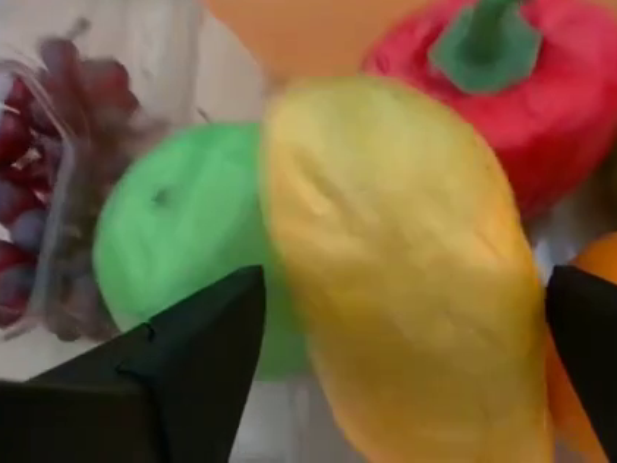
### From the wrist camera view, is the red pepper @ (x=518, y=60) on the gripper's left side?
No

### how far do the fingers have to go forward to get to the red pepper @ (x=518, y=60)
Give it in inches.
1.8 inches

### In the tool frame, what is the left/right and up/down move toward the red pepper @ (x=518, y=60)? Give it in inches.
Right by 1.4 inches, up by 1.8 inches

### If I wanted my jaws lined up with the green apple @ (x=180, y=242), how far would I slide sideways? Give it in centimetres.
Left by 5.3 centimetres

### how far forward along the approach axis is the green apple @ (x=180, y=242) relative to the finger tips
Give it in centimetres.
0.6 centimetres

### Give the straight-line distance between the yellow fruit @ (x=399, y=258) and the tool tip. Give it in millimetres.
22 millimetres

